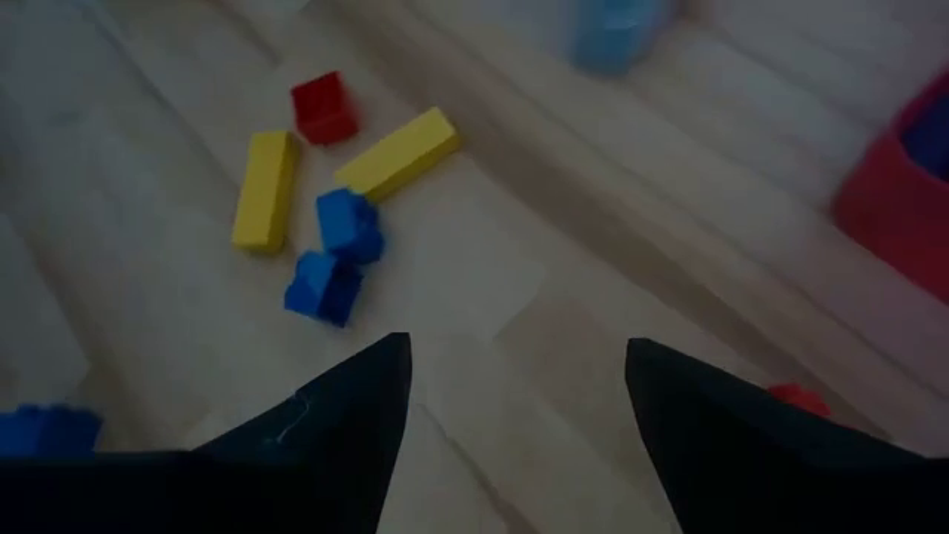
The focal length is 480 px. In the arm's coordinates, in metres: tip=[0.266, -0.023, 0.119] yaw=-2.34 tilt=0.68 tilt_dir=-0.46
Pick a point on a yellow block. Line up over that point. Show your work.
Yellow block: pixel (412, 149)
Going straight down, the gripper lands at: (568, 382)
Error right in the image: about -0.079 m
Error up in the image: about 0.129 m
Image right, in the arm's axes = (cos(yaw), sin(yaw)) = (cos(-2.34), sin(-2.34)) = (-0.696, -0.718)
Image up, in the arm's axes = (-sin(yaw), cos(yaw)) = (0.718, -0.696)
Move = error right * image right + error up * image up = -0.079 * (-0.696, -0.718) + 0.129 * (0.718, -0.696) = (0.148, -0.033) m
New position = tip + move = (0.266, -0.023) + (0.148, -0.033) = (0.414, -0.056) m
Length of the move = sqrt(0.148^2 + (-0.033)^2) = 0.152 m
Lined up before the move (within 0.02 m)? 0.152 >= 0.02, so no
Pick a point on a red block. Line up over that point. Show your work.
Red block: pixel (328, 120)
Going straight down, the gripper lands at: (568, 382)
Error right in the image: about -0.129 m
Error up in the image: about 0.149 m
Image right, in the arm's axes = (cos(yaw), sin(yaw)) = (cos(-2.34), sin(-2.34)) = (-0.696, -0.718)
Image up, in the arm's axes = (-sin(yaw), cos(yaw)) = (0.718, -0.696)
Move = error right * image right + error up * image up = -0.129 * (-0.696, -0.718) + 0.149 * (0.718, -0.696) = (0.197, -0.011) m
New position = tip + move = (0.266, -0.023) + (0.197, -0.011) = (0.463, -0.034) m
Length of the move = sqrt(0.197^2 + (-0.011)^2) = 0.197 m
Lined up before the move (within 0.02 m)? 0.197 >= 0.02, so no
